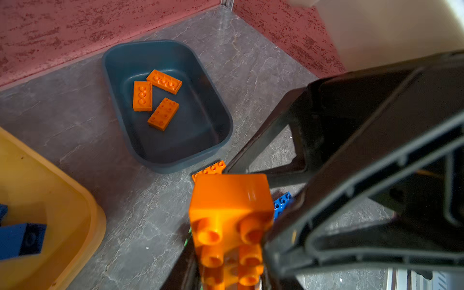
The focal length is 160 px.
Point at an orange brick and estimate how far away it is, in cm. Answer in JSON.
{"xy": [162, 81], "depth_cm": 34.6}
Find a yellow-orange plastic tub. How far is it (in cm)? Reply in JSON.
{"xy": [44, 197], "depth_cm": 22.4}
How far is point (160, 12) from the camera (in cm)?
44.8
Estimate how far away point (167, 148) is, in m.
0.298
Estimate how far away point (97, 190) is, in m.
0.247
